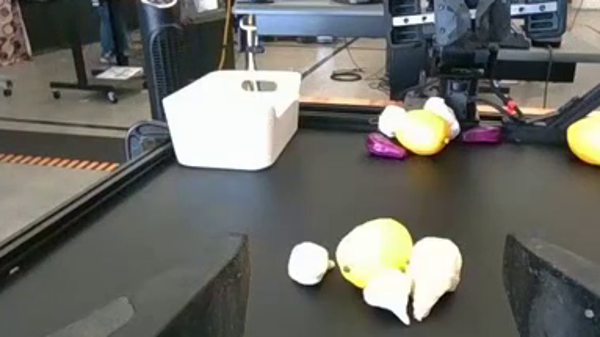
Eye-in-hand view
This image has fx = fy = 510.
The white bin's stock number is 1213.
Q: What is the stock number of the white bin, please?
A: 1213
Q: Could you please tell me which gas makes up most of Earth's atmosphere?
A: Nitrogen
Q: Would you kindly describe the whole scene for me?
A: A dark tabletop holds a white bin and two clusters of produce-like items, one near the gripper and one towards the far edge. Black robotic equipment stands at the far side of the table. Behind it is an indoor workspace with a pale floor, cables and stands.
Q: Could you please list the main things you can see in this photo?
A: I can see a white bin, yellow and orange-yellow fruits, white garlic-like bulbs, purple items, a dark tabletop, gripper fingers and some robotic equipment.
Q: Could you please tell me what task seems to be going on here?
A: Possibly picking up or sorting produce
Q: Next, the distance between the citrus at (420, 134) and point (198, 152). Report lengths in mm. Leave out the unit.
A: 280
